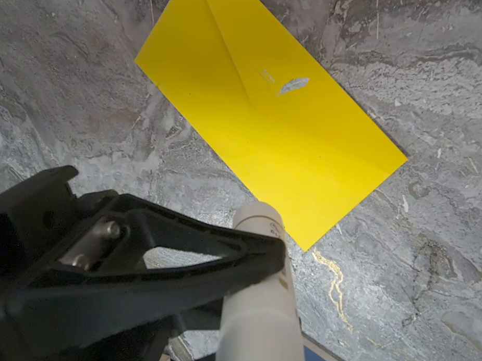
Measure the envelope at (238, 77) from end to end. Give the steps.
Actual size ≈ 21.9 cm
Endpoints: (169, 1), (356, 205)
Apparent size = √((356 - 169)² + (205 - 1)²) = 277 px
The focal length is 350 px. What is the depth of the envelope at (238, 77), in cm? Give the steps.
Distance = focal length × actual size / apparent size = 350 × 21.9 / 277 = 27.7 cm
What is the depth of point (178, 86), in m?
0.31
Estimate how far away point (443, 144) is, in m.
0.25
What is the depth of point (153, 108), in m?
0.32
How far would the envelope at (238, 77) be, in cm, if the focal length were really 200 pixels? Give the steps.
Distance = focal length × actual size / apparent size = 200 × 21.9 / 277 = 15.8 cm
